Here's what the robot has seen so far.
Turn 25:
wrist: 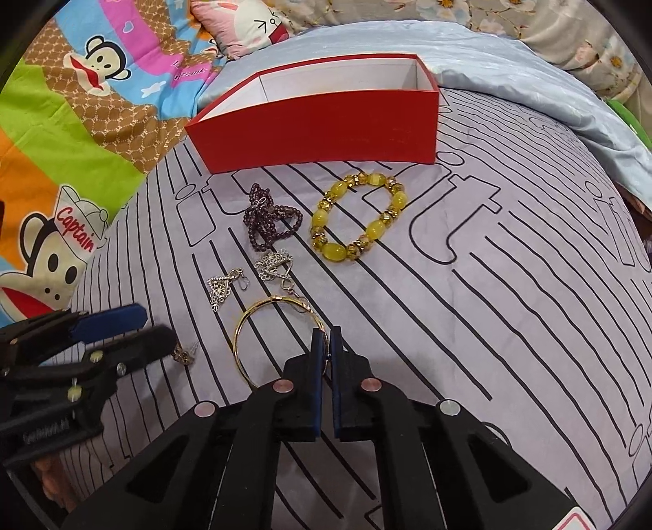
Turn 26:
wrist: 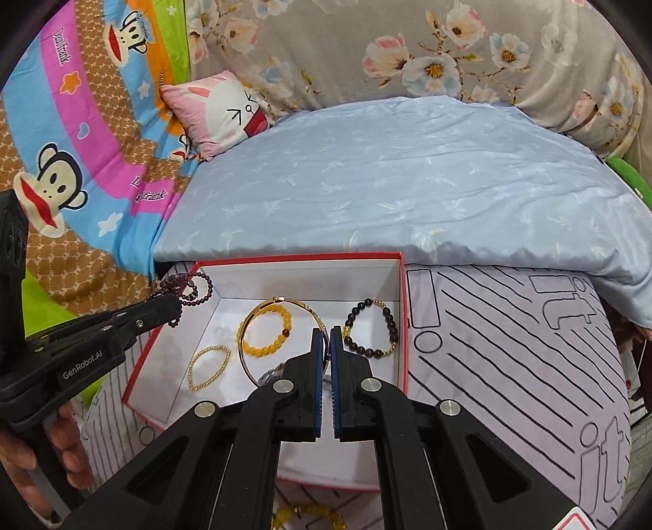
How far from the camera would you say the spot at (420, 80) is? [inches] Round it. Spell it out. twenty-seven inches
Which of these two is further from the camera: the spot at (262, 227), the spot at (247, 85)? the spot at (247, 85)
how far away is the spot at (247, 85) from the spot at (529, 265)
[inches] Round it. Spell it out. forty-four inches
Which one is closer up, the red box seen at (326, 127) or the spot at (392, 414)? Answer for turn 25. the spot at (392, 414)
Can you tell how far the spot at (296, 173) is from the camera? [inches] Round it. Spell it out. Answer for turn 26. eighteen inches
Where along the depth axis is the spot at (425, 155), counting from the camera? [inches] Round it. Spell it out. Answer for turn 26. seventeen inches
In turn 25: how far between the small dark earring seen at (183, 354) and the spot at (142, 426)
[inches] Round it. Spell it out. three inches
